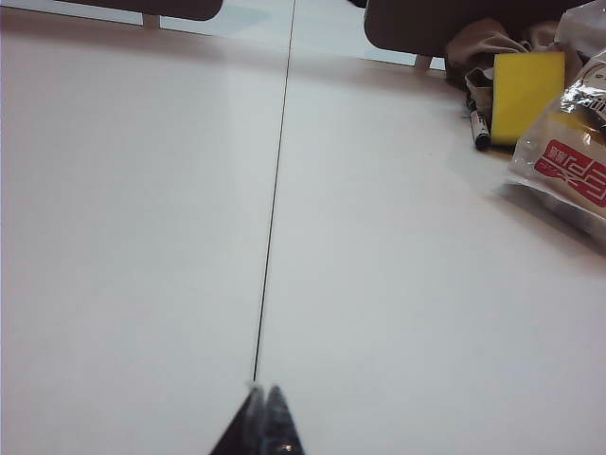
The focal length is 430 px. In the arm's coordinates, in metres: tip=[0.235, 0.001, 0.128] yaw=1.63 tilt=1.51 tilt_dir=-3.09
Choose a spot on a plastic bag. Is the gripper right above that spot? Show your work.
Plastic bag: at (568, 162)
Spot straight below the gripper: below the image
Error right in the image ≈ 0.225 m
Error up in the image ≈ 0.267 m
Image right, in the arm's axes = (cos(yaw), sin(yaw)) = (cos(1.63), sin(1.63)) = (-0.059, 0.998)
Image up, in the arm's axes = (-sin(yaw), cos(yaw)) = (-0.998, -0.059)
Move = error right × image right + error up × image up = 0.225 × (-0.059, 0.998) + 0.267 × (-0.998, -0.059) = (-0.280, 0.209) m
Target = tip + move = (0.235, 0.001) + (-0.280, 0.209) = (-0.045, 0.210) m
Distance to move = √((-0.280)² + 0.209²) = 0.349 m
Lined up (within 0.02 m)? 0.349 ≥ 0.02, so no
